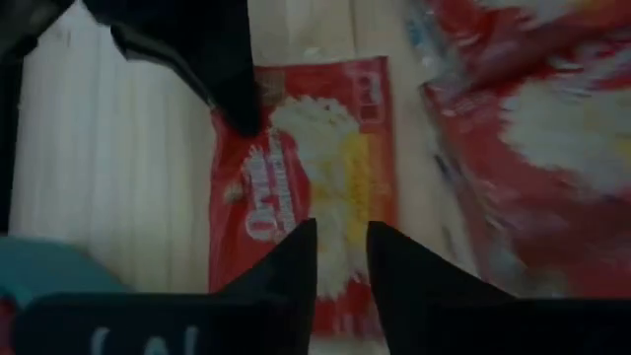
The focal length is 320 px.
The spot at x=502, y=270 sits 13.3 cm from the camera.
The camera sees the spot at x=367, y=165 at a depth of 16.7 cm.
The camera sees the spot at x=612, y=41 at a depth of 13.0 cm.
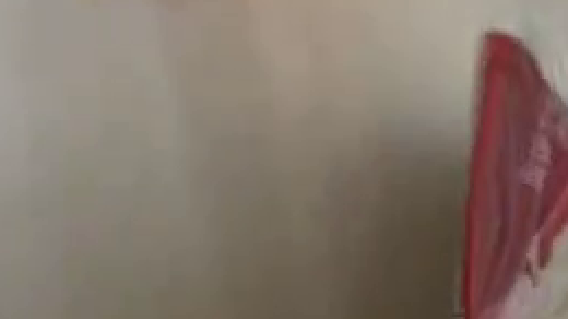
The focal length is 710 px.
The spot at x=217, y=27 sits 15.1 cm from the camera.
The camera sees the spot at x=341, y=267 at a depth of 15.4 cm.
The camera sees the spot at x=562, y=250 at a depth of 15.8 cm.
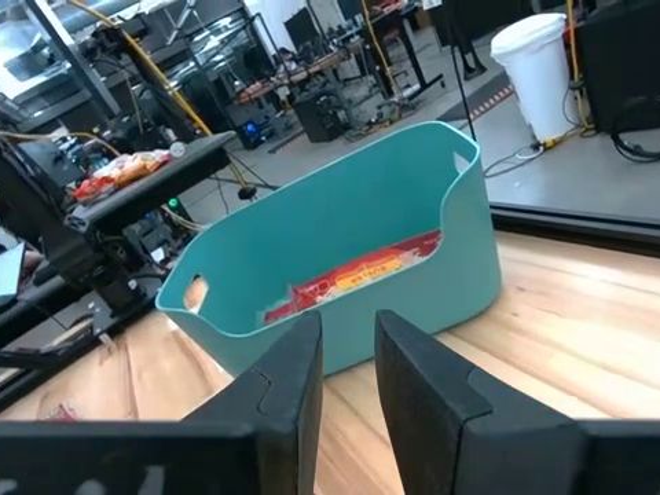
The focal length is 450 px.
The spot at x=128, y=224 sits 93.8 cm from the camera.
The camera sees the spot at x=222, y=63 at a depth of 429.1 cm.
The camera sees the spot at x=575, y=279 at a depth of 34.6 cm.
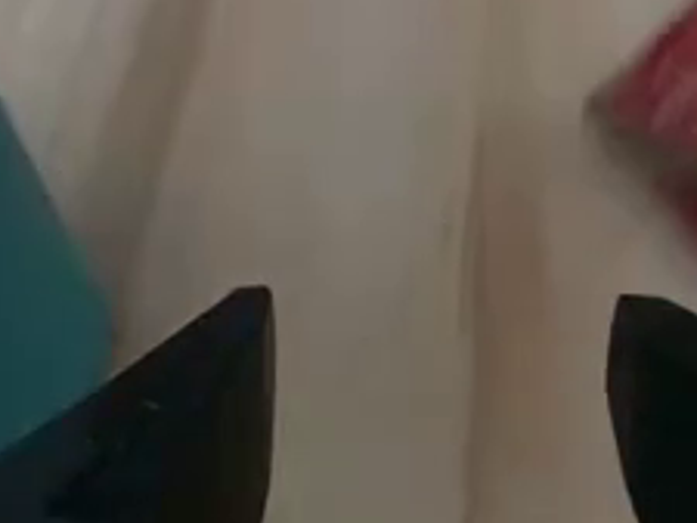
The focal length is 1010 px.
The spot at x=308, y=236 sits 31.2 cm from the camera.
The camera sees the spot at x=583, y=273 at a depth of 28.3 cm.
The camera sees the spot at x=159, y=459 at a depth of 6.9 cm.
